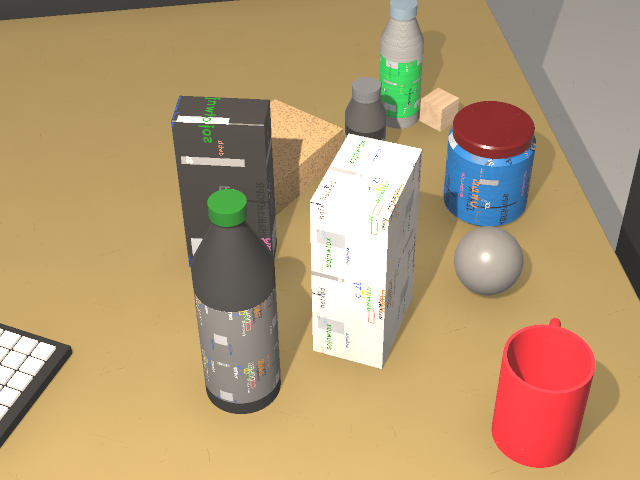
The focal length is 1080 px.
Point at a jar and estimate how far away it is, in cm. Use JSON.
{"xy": [489, 163], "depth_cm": 107.1}
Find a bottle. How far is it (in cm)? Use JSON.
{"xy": [236, 309], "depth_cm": 86.4}
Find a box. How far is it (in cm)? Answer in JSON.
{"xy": [364, 248], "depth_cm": 89.7}
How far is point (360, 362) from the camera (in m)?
0.994
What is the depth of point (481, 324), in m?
1.030
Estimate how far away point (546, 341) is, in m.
0.906
